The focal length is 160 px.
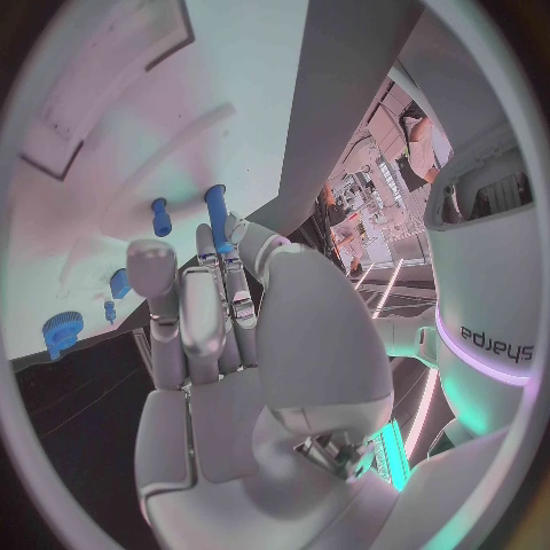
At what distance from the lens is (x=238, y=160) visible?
11.8cm

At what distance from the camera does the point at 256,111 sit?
8.4 centimetres

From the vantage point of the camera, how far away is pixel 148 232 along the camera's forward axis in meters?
0.108

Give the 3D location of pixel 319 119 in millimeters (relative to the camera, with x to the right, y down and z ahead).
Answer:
(52, -131, 126)

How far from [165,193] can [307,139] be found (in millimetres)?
153

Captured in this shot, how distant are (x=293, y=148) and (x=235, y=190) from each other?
0.251ft

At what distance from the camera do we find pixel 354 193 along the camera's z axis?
3.246m

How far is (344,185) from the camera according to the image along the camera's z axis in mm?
3233

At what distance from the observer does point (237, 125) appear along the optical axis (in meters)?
0.086

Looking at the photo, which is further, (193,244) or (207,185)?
(193,244)

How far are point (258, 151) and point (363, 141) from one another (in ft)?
8.659

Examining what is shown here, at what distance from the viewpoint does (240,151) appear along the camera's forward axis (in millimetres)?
109

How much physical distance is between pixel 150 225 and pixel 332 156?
27.2 cm

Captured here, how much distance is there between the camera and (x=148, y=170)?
68mm

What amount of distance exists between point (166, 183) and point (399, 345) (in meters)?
0.516

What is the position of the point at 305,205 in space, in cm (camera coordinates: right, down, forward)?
(10.1, -15.6, 41.2)

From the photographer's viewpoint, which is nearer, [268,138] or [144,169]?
[144,169]

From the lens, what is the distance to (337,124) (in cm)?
14.6

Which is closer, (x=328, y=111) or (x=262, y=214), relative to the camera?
(x=328, y=111)

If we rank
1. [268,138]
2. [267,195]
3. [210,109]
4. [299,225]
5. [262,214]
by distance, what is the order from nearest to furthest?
[210,109]
[268,138]
[267,195]
[262,214]
[299,225]

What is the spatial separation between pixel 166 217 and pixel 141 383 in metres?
0.857

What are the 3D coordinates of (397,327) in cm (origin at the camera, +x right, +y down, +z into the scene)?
(34.6, 11.5, 32.5)

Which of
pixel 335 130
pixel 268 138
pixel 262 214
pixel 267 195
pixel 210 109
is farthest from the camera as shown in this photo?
pixel 262 214
